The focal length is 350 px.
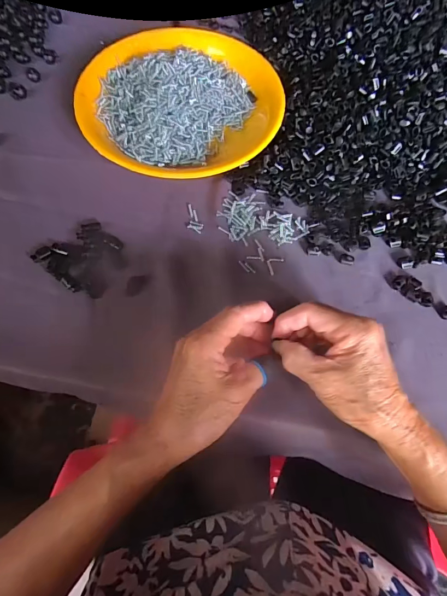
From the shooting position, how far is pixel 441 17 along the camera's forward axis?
0.444 meters

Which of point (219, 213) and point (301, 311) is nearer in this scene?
point (301, 311)

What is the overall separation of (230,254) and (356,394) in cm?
19.3

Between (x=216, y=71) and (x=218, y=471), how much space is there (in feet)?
1.697

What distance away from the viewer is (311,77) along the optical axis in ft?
1.447

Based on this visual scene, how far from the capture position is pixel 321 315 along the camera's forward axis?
274 millimetres

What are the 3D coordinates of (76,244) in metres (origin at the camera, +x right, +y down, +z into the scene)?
(-0.158, -0.058, 0.374)

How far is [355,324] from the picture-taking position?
0.260 m

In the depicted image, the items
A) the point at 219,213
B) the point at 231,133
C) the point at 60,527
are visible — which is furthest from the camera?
the point at 231,133

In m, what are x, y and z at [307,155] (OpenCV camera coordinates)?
(0.098, -0.166, 0.406)

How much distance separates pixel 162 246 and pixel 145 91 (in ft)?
0.614

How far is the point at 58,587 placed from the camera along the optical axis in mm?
242

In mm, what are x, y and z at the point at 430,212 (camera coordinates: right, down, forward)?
(240, -99, 403)

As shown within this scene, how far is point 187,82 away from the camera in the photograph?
41.0cm

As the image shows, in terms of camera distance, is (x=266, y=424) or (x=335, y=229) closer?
(x=266, y=424)

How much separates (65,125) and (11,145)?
2.74 inches

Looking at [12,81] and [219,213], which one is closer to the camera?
[219,213]

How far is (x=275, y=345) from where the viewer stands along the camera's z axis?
0.301 meters

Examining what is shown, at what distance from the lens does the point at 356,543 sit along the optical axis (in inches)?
13.10

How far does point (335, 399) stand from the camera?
26.2 centimetres

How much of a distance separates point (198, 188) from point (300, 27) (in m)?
0.295

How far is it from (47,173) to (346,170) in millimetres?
353

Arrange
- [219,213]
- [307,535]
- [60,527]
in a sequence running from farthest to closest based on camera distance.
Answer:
[219,213]
[307,535]
[60,527]
